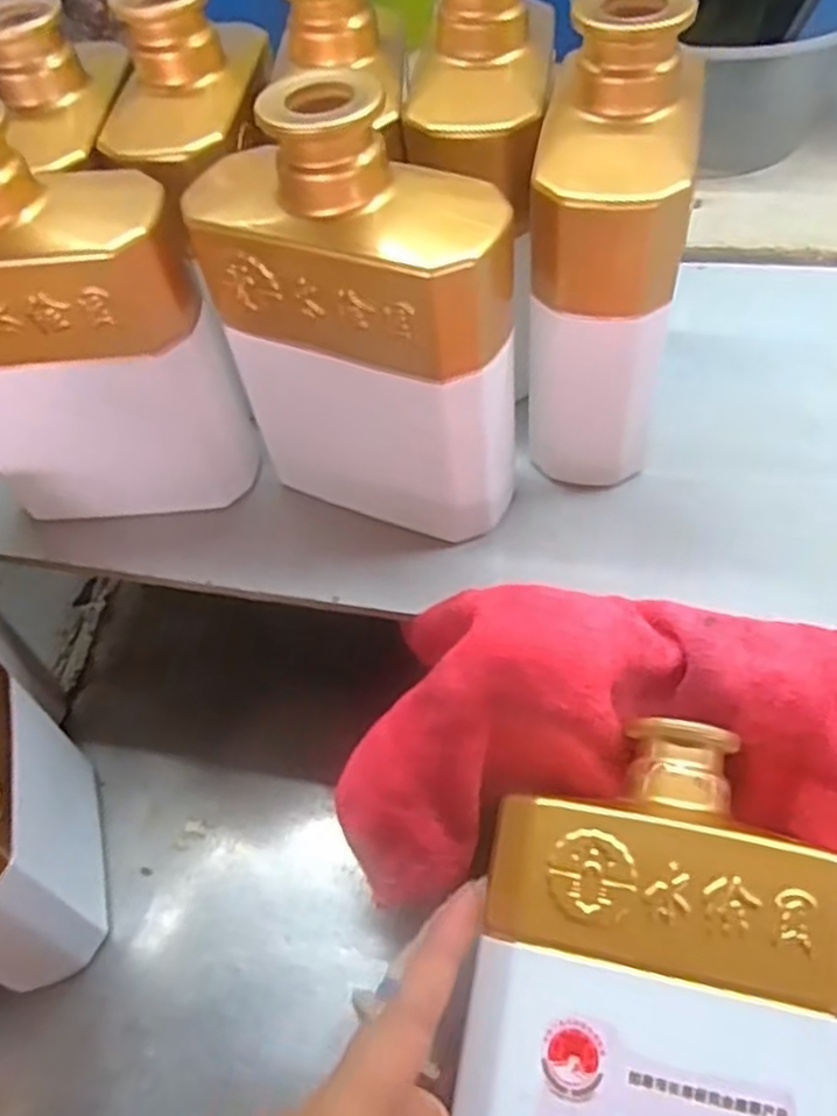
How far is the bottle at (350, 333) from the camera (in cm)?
29.6
